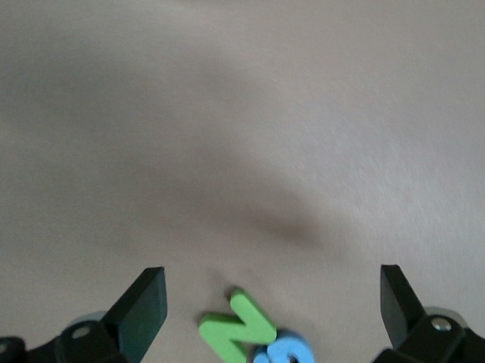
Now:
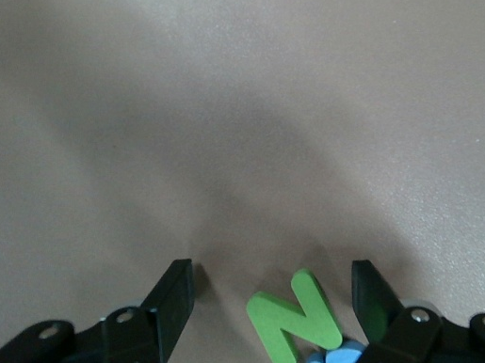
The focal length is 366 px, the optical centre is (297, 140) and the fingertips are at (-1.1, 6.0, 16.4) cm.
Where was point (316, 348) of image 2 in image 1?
[258, 346]
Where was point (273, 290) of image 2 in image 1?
[217, 310]
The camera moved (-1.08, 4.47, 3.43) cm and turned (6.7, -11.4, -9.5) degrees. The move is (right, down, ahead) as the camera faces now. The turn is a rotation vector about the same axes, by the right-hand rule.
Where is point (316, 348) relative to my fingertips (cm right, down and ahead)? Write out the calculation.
In image 1: (258, 346)
Lens distortion: small
Corrected for the turn = (258, 346) rotated by (-6.7, 11.4, 9.5) degrees = (291, 400)
Parallax in y = 400 − 348 = 52 px
Pixels from centre = 400 − 140 = 260 px
Depth = (focal length × move down − pixels from centre × move ahead) / parallax = (366 × 4.47 − 260 × 3.43) / 52 = (1636.02 − 891.8) / 52 = 744.22 / 52 = 14.3 cm
Right of the camera = (x − centre x) × depth / focal length = (316 − 297) × 14.3 / 366 = 0.7 cm
Down from the camera = (y − centre y) × depth / focal length = (348 − 140) × 14.3 / 366 = 8.1 cm
Offset = (right, down, depth) − fingertips = (0.7, 8.1, 14.3) − (-1.1, 6.0, 16.4) = (1.8, 2.1, -2.1) cm
Between the fingers? no
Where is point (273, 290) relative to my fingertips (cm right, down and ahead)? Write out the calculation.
In image 1: (217, 310)
Lens distortion: small
Corrected for the turn = (217, 310) rotated by (-6.7, 11.4, 9.5) degrees = (257, 348)
Parallax in y = 348 − 290 = 58 px
Pixels from centre = 348 − 140 = 208 px
Depth = (focal length × move down − pixels from centre × move ahead) / parallax = (366 × 4.47 − 208 × 3.43) / 58 = (1636.02 − 713.44) / 58 = 922.58 / 58 = 15.9 cm
Right of the camera = (x − centre x) × depth / focal length = (273 − 297) × 15.9 / 366 = -1.0 cm
Down from the camera = (y − centre y) × depth / focal length = (290 − 140) × 15.9 / 366 = 6.5 cm
Offset = (right, down, depth) − fingertips = (-1.0, 6.5, 15.9) − (-1.1, 6.0, 16.4) = (0.1, 0.5, -0.5) cm
Between the fingers? yes
